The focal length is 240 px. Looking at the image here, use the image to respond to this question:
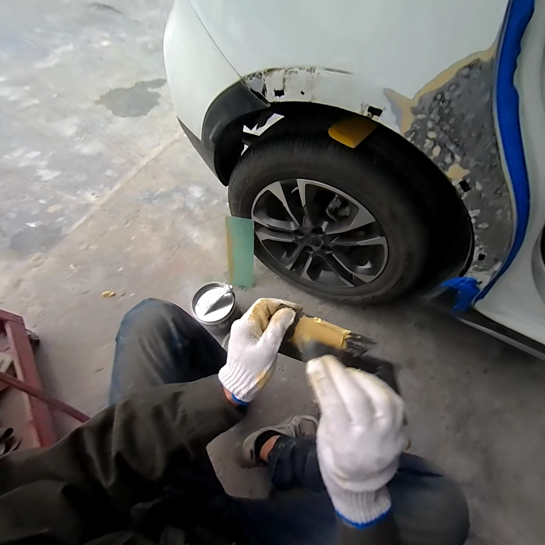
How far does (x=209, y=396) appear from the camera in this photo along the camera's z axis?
28.8cm

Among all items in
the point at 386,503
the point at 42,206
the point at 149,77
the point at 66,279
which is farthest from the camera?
the point at 149,77

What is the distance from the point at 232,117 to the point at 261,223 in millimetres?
347

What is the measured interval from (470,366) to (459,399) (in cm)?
13.1

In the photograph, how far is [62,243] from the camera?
1058 mm

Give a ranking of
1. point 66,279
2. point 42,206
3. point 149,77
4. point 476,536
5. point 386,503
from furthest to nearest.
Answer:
point 149,77, point 42,206, point 66,279, point 476,536, point 386,503

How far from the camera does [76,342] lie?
2.838ft

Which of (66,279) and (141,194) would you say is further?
(141,194)

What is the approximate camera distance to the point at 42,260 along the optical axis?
1002mm

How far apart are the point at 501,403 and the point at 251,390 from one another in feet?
3.183

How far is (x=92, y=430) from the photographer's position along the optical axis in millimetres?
280

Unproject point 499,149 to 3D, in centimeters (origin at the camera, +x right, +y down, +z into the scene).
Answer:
(30.1, -16.2, 31.2)

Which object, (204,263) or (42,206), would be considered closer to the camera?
(204,263)

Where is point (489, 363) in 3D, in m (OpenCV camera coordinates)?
(0.765, 0.319, 0.830)

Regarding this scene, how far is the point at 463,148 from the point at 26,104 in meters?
2.259

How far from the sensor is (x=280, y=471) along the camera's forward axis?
54.9cm

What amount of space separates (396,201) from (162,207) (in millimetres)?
1095

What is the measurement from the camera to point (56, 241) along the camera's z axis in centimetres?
107.2

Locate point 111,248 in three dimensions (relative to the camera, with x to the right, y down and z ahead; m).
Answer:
(-0.722, -0.108, 1.058)

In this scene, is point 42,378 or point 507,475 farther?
point 42,378

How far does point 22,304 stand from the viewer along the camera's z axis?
0.896m

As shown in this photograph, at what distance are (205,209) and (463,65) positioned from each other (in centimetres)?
108.3

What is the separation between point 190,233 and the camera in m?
1.117
